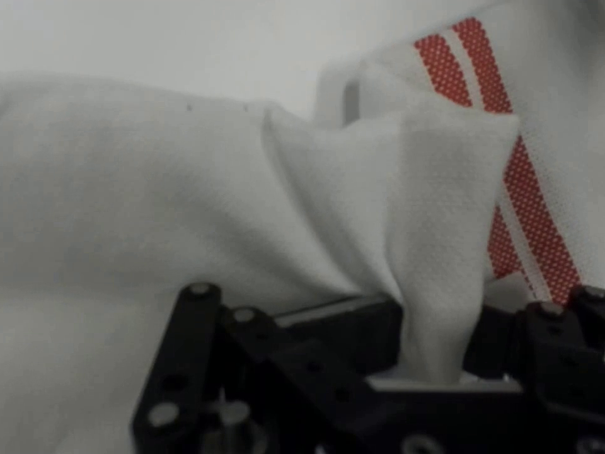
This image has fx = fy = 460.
[INFO] the red-striped dish towel at <270, 208> distance to camera: 145 millimeters
[INFO] true distance the surface at <572, 139> to the red-striped dish towel at <270, 208>: 111 millimeters
[INFO] Euclidean the surface at <445, 219>–the surface at <280, 50>: 77 millimeters
